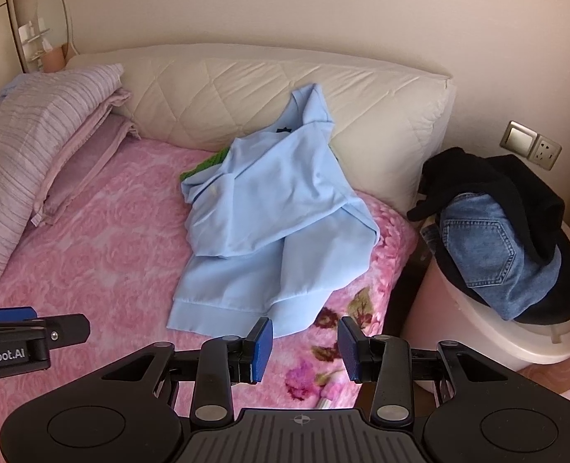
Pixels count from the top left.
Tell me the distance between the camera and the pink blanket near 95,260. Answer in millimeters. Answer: 629 millimeters.
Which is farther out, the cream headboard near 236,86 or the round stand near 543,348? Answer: The cream headboard.
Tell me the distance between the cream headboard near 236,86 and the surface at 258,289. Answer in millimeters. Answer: 492 millimeters.
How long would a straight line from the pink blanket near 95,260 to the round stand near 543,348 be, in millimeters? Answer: 965 millimeters.
